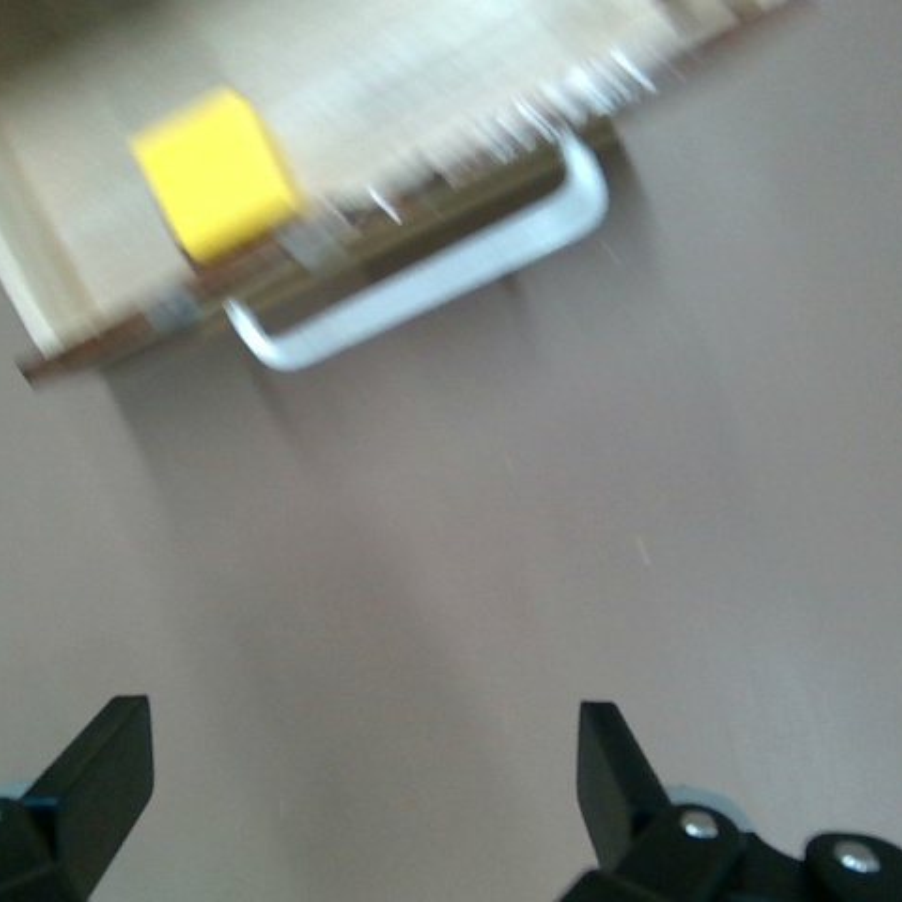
fingertips to the white bar handle seen at [562, 217] under 15 centimeters?
Answer:
No
Which way must you shift to be aligned with the yellow block seen at [217, 173]: left or right?
Answer:
left
Tell me the sideways offset of the drawer seen at [429, 102] relative to the end effector. (in cm) Positive means right.
Answer:
1.7
Tell me how far into the scene the drawer seen at [429, 102] sits, measured from the camera. (in cm)
Answer:
33.0
what's the forward distance to the yellow block seen at [217, 173] from the fingertips along the gripper's pointing direction
(in cm)
Answer:
14.7
